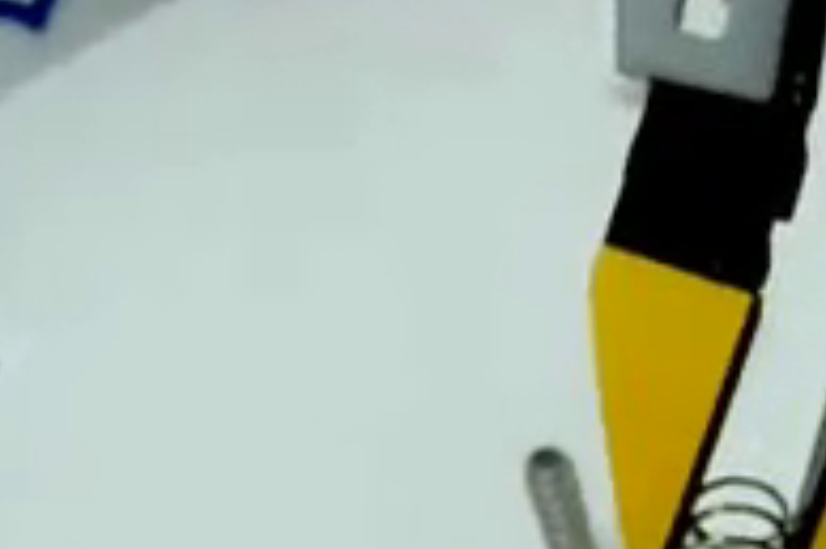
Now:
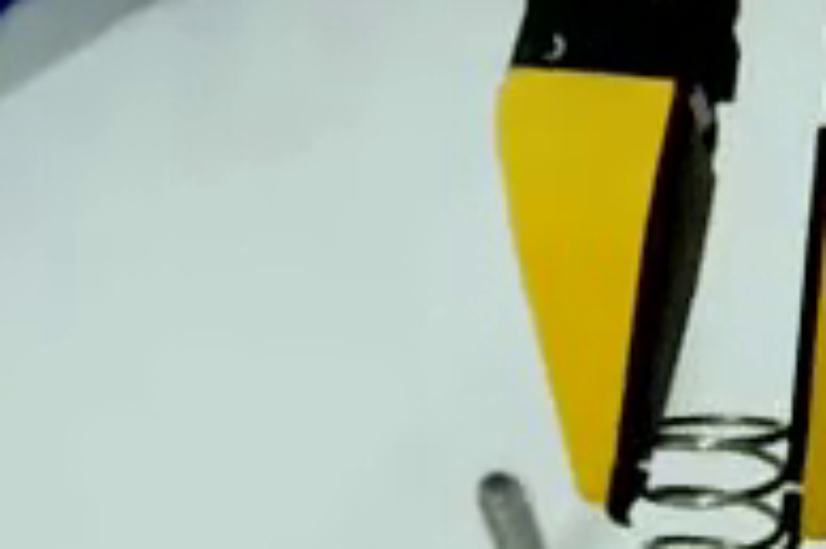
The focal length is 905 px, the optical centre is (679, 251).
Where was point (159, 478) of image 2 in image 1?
[205, 436]
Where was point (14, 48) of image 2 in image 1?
[84, 9]
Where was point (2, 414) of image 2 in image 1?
[48, 369]
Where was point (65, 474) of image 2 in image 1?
[110, 427]
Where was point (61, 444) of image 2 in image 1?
[108, 398]
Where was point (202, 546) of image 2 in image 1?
[243, 506]
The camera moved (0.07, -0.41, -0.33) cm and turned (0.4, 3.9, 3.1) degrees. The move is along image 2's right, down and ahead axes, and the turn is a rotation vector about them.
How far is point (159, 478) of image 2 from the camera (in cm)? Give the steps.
In image 1: (205, 436)
Lens distortion: too large to triangulate
Depth ≈ 34.3 cm
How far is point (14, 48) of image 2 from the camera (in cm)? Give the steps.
In image 1: (84, 9)
Lens distortion: too large to triangulate
Depth ≈ 183.9 cm
